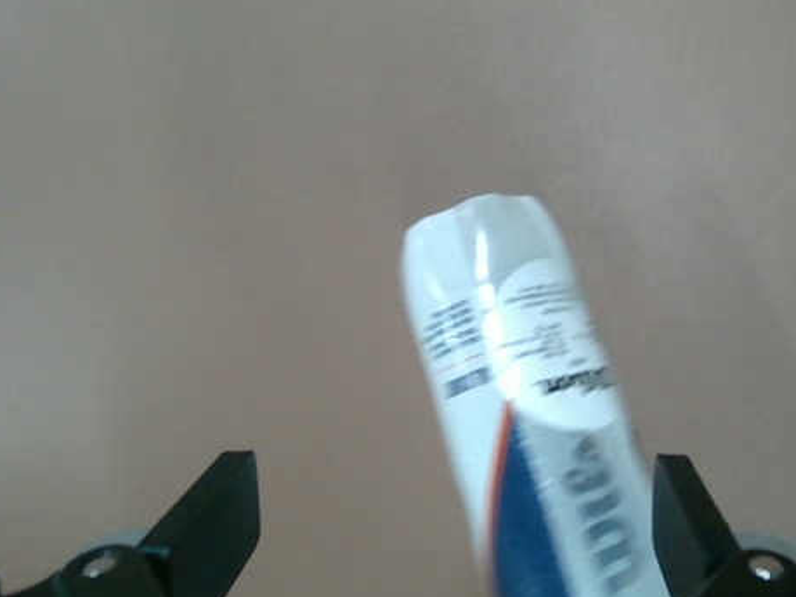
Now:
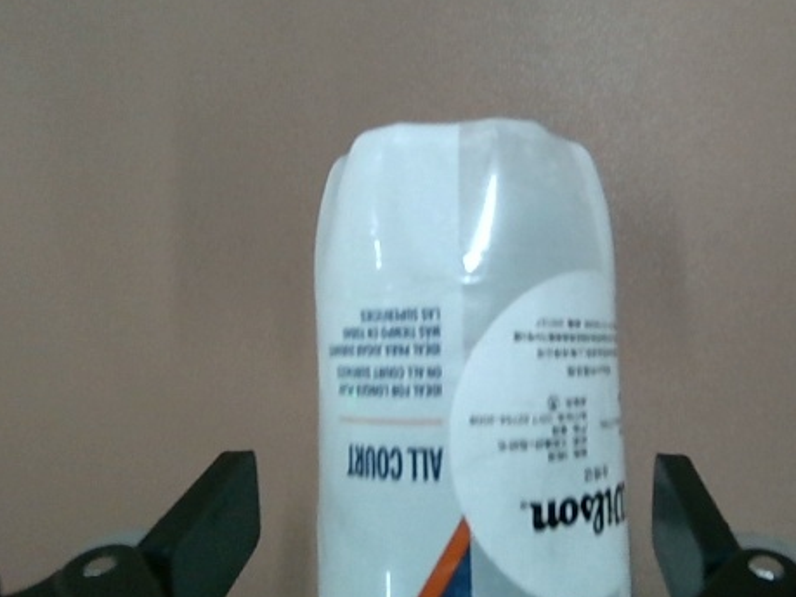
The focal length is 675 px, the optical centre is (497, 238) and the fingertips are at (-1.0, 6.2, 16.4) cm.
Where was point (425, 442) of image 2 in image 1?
[478, 366]
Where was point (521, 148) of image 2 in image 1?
[490, 207]
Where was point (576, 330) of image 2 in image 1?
[544, 290]
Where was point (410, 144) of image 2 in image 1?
[432, 225]
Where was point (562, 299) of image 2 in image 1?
[530, 276]
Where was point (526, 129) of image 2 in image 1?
[490, 198]
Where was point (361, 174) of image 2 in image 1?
[413, 248]
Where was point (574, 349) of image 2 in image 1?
[545, 300]
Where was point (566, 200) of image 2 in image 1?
[522, 226]
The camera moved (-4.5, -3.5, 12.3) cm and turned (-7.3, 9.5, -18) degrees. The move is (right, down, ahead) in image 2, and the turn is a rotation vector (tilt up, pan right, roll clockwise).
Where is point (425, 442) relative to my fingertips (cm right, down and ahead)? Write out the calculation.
Match in image 1: (478, 366)
Lens distortion: small
Without the rotation = (478, 366) rotated by (7.3, -9.5, 18) degrees = (341, 252)
Shift in y = 252 - 442 = -190 px
Pixels from centre = 252 - 238 = 14 px
Depth = (focal length · move down - pixels from centre · move ahead) / shift = (675 · (-3.5) - 14 · 12.3) / (-190) = (-2362.5 - 172.2) / (-190) = -2534.7 / (-190) = 13.3 cm
Right of the camera = (x - centre x) · depth / focal length = (425 - 497) · 13.3 / 675 = -1.4 cm
Down from the camera = (y - centre y) · depth / focal length = (442 - 238) · 13.3 / 675 = 4.0 cm
From the fingertips = (right, down, depth) - fingertips = (-1.4, 4.0, 13.3) - (-1.0, 6.2, 16.4) = (-0.4, -2.2, -3.1) cm
Between the fingers? no
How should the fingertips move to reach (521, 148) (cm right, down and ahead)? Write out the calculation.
Match in image 1: (490, 207)
Lens distortion: small
Without the rotation = (490, 207) rotated by (7.3, -9.5, 18) degrees = (402, 102)
Shift in x = 402 - 521 = -119 px
Pixels from centre = 402 - 497 = -95 px
Depth = (focal length · move right - pixels from centre · move ahead) / shift = (675 · (-4.5) - (-95) · 12.3) / (-119) = (-3037.5 - (-1168.5)) / (-119) = -1869 / (-119) = 15.7 cm
Right of the camera = (x - centre x) · depth / focal length = (521 - 497) · 15.7 / 675 = 0.6 cm
Down from the camera = (y - centre y) · depth / focal length = (148 - 238) · 15.7 / 675 = -2.1 cm
From the fingertips = (right, down, depth) - fingertips = (0.6, -2.1, 15.7) - (-1.0, 6.2, 16.4) = (1.6, -8.3, -0.7) cm
Between the fingers? no
